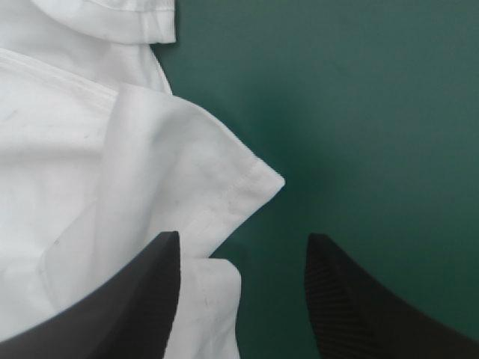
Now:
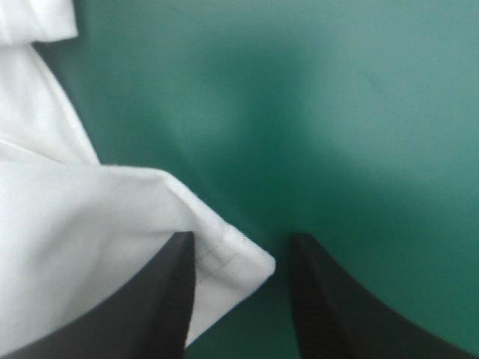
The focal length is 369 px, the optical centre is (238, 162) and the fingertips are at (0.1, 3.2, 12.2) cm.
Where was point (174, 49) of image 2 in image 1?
[227, 51]
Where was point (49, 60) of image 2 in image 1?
[157, 55]
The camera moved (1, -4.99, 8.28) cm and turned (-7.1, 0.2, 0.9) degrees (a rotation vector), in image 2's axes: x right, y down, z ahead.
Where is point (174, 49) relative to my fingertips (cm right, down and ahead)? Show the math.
Match in image 1: (227, 51)
Lens distortion: small
Corrected for the turn = (227, 51) rotated by (7.1, -0.2, -0.9) degrees = (223, -1)
Disparity in y = -1 - 49 = -50 px
Pixels from centre = -1 - 162 = -163 px
Depth = (focal length * move down - pixels from centre * move ahead) / disparity = (369 * (-4.99) - (-163) * 8.28) / (-50) = (-1841.31 - (-1349.64)) / (-50) = -491.67 / (-50) = 9.8 cm
Right of the camera = (x - centre x) * depth / focal length = (174 - 238) * 9.8 / 369 = -1.7 cm
Down from the camera = (y - centre y) * depth / focal length = (49 - 162) * 9.8 / 369 = -3.0 cm
From the fingertips = (right, down, depth) - fingertips = (-1.7, -3.0, 9.8) - (0.1, 3.2, 12.2) = (-1.8, -6.2, -2.4) cm
Between the fingers? no
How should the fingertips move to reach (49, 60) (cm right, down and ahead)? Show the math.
Match in image 1: (157, 55)
Lens distortion: small
Corrected for the turn = (157, 55) rotated by (7.1, -0.2, -0.9) degrees = (150, 5)
Disparity in x = 150 - 49 = 101 px
Pixels from centre = 150 - 238 = -88 px
Depth = (focal length * move right - pixels from centre * move ahead) / disparity = (369 * 1 - (-88) * 8.28) / 101 = (369 - (-728.64)) / 101 = 1097.64 / 101 = 10.9 cm
Right of the camera = (x - centre x) * depth / focal length = (49 - 238) * 10.9 / 369 = -5.6 cm
Down from the camera = (y - centre y) * depth / focal length = (60 - 162) * 10.9 / 369 = -3.0 cm
From the fingertips = (right, down, depth) - fingertips = (-5.6, -3.0, 10.9) - (0.1, 3.2, 12.2) = (-5.7, -6.2, -1.3) cm
Between the fingers? no
